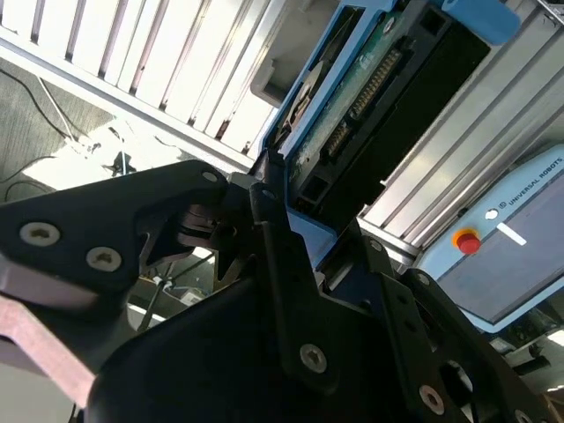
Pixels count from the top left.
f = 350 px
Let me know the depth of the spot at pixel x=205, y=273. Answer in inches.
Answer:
66.6 in
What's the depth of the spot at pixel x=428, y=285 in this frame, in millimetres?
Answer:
119 mm
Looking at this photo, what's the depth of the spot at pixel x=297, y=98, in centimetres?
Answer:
20.8 cm
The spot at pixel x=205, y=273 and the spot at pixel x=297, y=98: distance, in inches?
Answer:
62.0 in
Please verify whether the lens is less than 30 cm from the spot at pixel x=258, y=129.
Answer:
no
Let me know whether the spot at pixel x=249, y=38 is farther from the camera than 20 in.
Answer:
no
